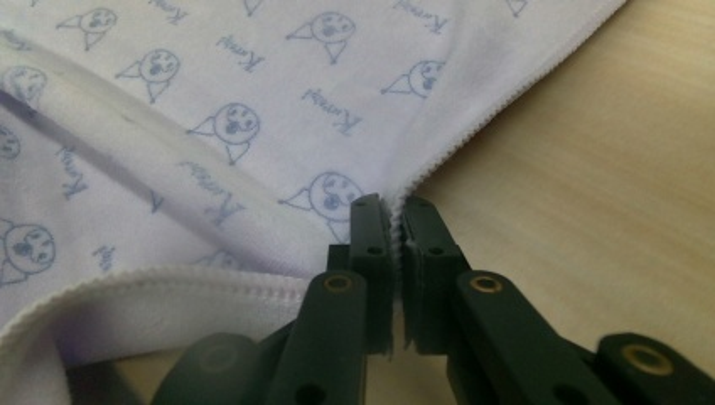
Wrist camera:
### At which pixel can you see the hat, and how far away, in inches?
This photo doesn't show any hat.

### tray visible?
no

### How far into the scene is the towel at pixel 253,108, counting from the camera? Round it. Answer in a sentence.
Relative to the camera, the towel at pixel 253,108 sits at a depth of 7 in.

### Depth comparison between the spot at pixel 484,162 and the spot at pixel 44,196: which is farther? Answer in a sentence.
Between the spot at pixel 484,162 and the spot at pixel 44,196, the object deeper in the scene is the spot at pixel 44,196.

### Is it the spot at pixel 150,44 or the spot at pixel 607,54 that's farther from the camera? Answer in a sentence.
In terms of distance to the camera, between the spot at pixel 150,44 and the spot at pixel 607,54 the larger belongs to the spot at pixel 150,44.

